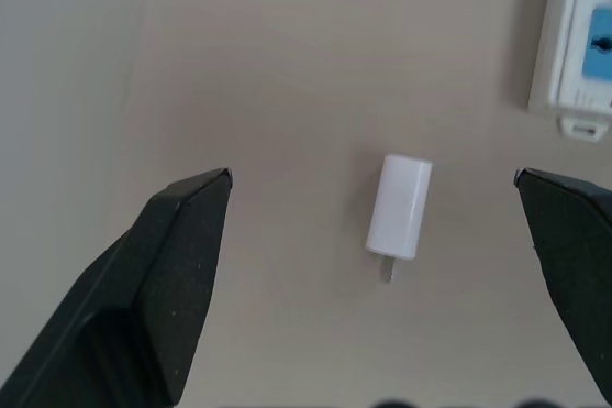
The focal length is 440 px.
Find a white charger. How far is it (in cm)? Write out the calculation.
Pixel: (400, 205)
Endpoints: (373, 214), (420, 224)
Size in pixels = sqrt((420 - 373)^2 + (224 - 214)^2) = 48 px
Physical size: about 2.2 cm
Depth = focal length * physical size / size in pixels = 440 * 2.2 / 48 = 20.2 cm
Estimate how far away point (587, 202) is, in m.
0.076
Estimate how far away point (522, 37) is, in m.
0.219
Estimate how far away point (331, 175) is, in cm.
22.8
